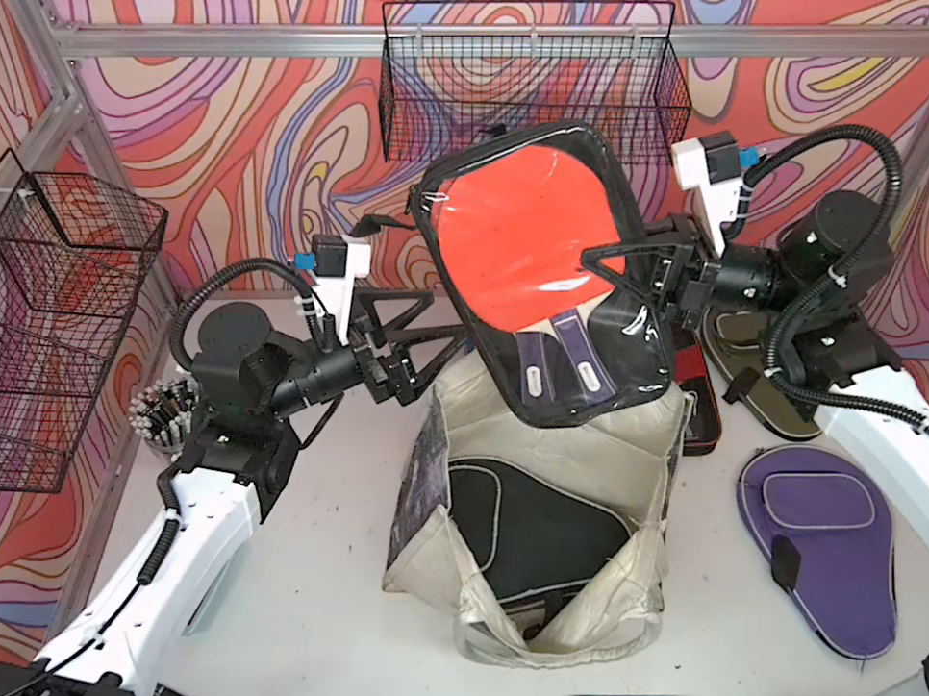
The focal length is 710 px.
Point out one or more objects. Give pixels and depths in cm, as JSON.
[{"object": "purple paddle case", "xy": [822, 530], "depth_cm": 91.8}]
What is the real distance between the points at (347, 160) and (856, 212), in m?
0.746
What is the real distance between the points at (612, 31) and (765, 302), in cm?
49.2
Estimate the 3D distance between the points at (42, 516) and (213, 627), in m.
0.263
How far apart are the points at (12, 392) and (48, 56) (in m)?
0.441
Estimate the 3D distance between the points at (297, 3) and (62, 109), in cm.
33.9
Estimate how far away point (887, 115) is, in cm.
100.6
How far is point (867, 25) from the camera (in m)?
0.916
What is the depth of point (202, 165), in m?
1.062
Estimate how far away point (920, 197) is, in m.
1.064
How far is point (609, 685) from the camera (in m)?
0.820
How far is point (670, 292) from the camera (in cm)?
58.7
